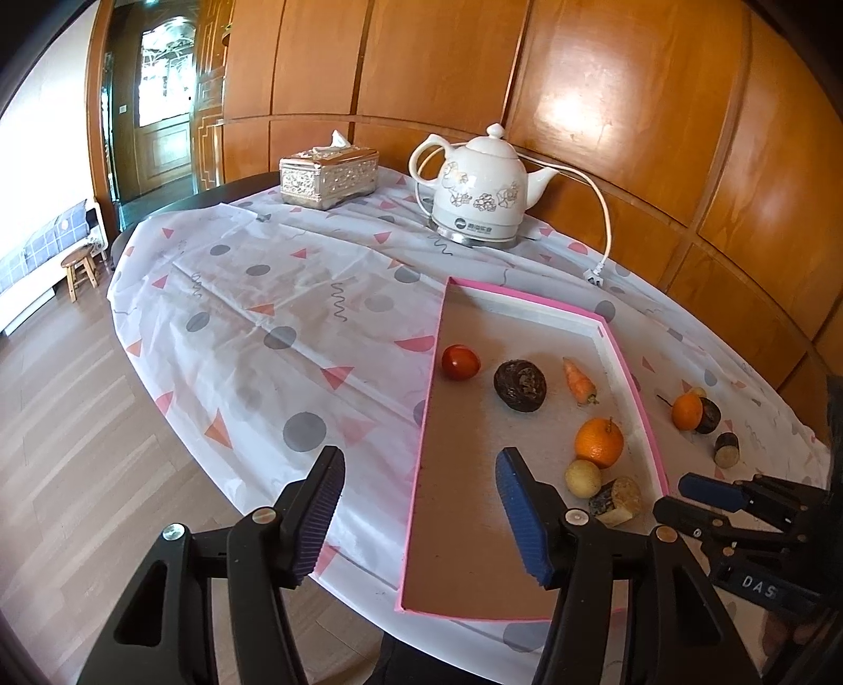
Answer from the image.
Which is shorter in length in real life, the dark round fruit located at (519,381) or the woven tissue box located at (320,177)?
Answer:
the dark round fruit
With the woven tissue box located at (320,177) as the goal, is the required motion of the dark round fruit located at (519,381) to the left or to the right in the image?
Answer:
left
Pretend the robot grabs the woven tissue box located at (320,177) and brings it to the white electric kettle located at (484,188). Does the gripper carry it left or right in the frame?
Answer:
right
